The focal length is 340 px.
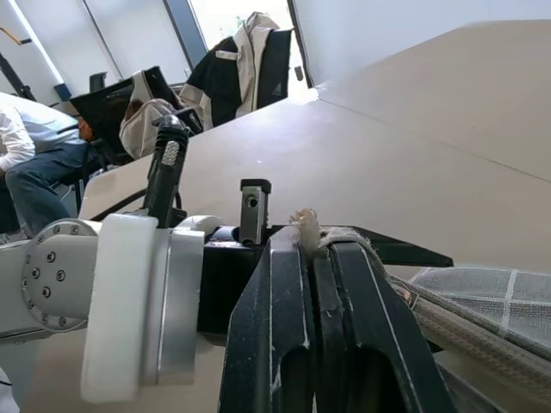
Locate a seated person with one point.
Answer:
(34, 145)

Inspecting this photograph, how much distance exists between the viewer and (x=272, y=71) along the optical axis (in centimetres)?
105.6

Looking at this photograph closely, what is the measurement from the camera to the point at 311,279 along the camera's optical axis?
0.073m

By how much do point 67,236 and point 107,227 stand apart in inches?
2.08

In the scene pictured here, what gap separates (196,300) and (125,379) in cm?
2.8

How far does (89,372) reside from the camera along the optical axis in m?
0.093

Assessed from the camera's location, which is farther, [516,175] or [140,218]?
[516,175]

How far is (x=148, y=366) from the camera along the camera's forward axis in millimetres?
97

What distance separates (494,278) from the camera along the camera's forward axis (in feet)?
0.536

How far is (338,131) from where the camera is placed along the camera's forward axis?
436 mm

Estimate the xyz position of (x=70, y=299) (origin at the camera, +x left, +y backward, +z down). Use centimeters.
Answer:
(7.9, -13.2, 3.6)

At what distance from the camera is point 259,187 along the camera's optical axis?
0.137m

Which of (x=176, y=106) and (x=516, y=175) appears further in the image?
(x=176, y=106)

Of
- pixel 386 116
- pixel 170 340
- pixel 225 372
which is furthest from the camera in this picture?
pixel 386 116

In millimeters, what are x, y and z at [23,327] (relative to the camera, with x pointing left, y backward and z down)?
(106, -144, 52)

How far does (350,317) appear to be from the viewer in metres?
0.060

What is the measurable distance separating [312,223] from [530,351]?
101mm

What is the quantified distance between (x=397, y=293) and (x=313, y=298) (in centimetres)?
1.6
